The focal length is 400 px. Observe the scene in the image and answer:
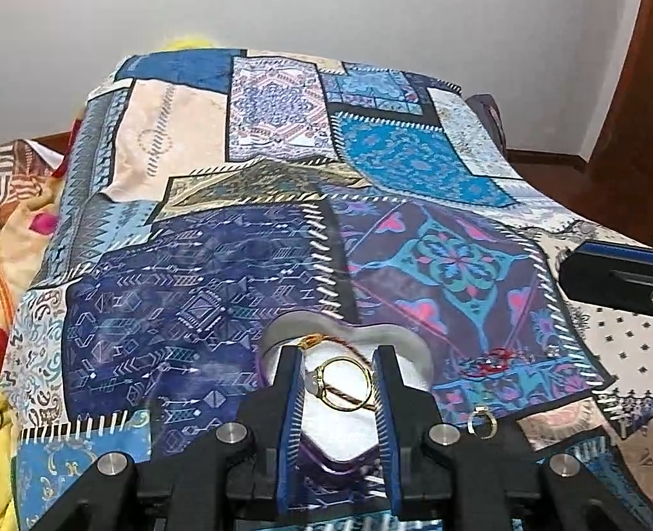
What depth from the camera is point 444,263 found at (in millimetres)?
306

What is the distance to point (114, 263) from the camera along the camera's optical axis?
27.2 centimetres

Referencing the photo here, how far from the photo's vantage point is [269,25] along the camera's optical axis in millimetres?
1208

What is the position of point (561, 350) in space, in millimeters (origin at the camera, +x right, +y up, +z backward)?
(196, -72, -284)

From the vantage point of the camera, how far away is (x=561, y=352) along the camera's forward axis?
283mm

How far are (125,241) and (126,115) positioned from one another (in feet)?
1.03

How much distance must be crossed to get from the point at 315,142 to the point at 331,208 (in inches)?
11.75

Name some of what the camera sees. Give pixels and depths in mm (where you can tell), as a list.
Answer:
- small gold ring [482, 419]
- heart-shaped purple box [407, 354]
- patchwork bedspread [210, 263]: 282 mm

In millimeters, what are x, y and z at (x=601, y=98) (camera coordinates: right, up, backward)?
(1539, 936, -1683)

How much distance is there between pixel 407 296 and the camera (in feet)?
0.94

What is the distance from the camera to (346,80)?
700 mm

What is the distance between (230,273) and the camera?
279 mm

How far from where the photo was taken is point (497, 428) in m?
0.22

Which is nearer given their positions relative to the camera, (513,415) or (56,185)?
(513,415)

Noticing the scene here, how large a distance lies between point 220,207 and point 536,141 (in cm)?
203.1

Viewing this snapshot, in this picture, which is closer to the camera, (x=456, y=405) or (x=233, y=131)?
(x=456, y=405)

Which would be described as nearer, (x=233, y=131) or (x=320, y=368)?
(x=320, y=368)

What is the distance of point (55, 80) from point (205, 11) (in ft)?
2.03
